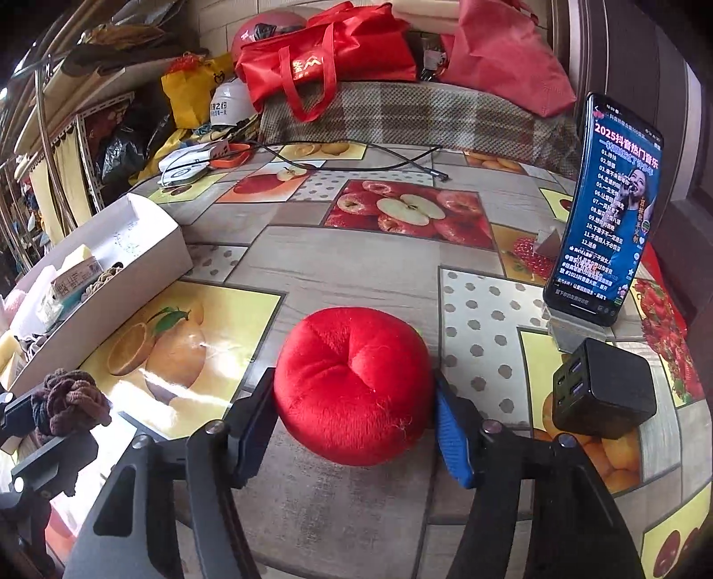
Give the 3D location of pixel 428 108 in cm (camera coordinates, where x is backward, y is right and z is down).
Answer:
(-43.7, 15.0, -39.0)

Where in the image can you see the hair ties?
(71, 405)

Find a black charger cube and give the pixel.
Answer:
(602, 392)

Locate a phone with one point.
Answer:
(611, 209)

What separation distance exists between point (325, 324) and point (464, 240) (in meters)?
0.171

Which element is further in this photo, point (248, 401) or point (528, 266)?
point (528, 266)

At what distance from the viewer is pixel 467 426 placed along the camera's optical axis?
7.6cm

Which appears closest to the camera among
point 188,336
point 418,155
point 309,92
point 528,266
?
point 188,336

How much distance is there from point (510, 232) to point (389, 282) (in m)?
0.148

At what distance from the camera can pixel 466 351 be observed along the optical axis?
149mm

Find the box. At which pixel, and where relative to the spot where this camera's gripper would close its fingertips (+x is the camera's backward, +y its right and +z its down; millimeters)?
(147, 250), offset (-34, -157, -76)

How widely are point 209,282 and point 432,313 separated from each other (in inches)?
6.57

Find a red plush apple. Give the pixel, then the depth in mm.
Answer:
[352, 388], 92 mm

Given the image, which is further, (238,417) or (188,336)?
(188,336)

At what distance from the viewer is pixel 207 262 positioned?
214 mm

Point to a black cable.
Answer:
(356, 169)

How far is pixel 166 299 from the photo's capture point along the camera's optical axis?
18.4 centimetres

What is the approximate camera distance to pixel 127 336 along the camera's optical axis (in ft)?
0.519

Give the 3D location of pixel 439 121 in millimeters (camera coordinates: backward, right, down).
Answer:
(-452, 175, -368)

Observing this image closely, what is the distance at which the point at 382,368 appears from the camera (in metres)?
0.095

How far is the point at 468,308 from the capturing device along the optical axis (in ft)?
0.563

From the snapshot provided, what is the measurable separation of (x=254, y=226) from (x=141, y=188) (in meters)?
0.384

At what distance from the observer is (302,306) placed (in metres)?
0.176
